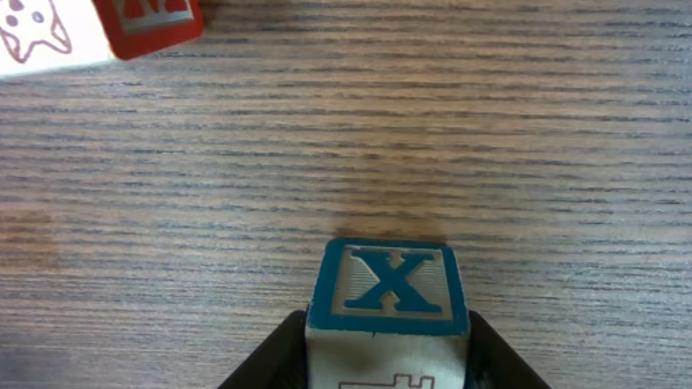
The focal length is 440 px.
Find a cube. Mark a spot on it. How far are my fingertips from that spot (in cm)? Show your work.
Where the fingertips would meet: pixel (384, 331), depth ≈ 9.5 cm
Cube: pixel (387, 327), depth ≈ 7.8 cm
Ahead = object depth - fingertip depth = 7.8 - 9.5 = -1.7 cm
Right of the fingertips ≈ 0.1 cm
Down from the fingertips ≈ -0.7 cm
Straight-line distance = √(ahead² + right² + down²) = √((-1.7)² + 0.1² + (-0.7)²) = 1.8 cm
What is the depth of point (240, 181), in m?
0.099
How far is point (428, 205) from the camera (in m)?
0.100
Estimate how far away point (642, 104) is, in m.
0.089
